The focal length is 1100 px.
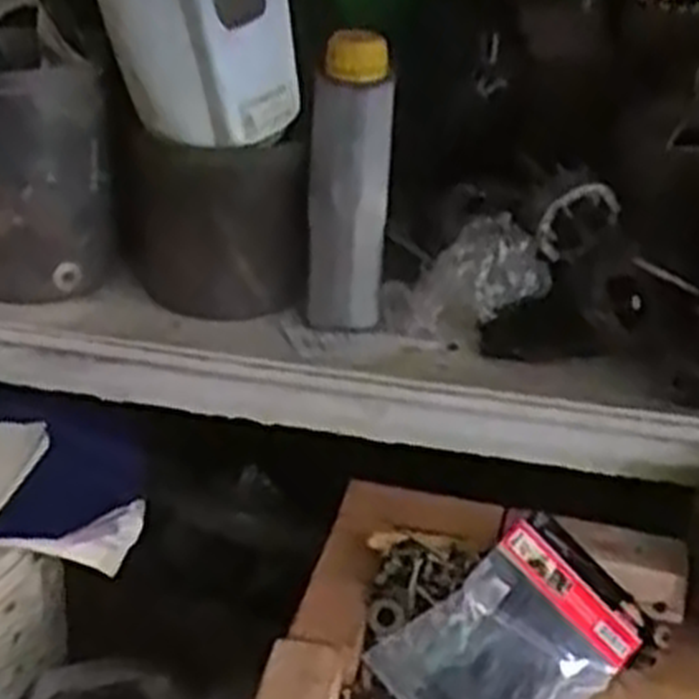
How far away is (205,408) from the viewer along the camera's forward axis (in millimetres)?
799

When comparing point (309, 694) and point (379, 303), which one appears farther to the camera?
point (379, 303)

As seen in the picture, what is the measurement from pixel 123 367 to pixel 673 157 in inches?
16.38

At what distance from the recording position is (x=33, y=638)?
0.741m

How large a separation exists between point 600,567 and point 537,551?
0.152 ft

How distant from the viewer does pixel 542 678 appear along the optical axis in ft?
2.031

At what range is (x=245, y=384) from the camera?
78.8cm

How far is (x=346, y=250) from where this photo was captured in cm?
80.3

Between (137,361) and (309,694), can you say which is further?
(137,361)

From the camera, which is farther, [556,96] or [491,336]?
[556,96]

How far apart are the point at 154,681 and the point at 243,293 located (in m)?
0.305

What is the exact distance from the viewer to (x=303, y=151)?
2.630 ft

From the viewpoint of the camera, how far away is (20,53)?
0.859m

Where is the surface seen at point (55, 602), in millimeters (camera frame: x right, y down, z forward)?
(-209, 180, 763)

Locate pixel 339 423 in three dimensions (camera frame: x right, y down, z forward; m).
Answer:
(-0.007, 0.054, 0.790)

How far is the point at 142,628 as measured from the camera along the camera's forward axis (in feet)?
2.756

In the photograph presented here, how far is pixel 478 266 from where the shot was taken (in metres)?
0.778

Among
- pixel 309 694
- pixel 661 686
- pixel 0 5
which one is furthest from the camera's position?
pixel 0 5

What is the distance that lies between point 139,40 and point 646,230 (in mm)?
379

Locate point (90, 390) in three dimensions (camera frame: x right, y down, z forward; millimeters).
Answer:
(-195, 31, 816)

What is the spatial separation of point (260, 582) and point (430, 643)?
278 mm

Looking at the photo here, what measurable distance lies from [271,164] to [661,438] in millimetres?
330

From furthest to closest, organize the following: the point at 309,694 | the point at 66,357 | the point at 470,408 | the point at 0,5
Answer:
the point at 0,5
the point at 66,357
the point at 470,408
the point at 309,694
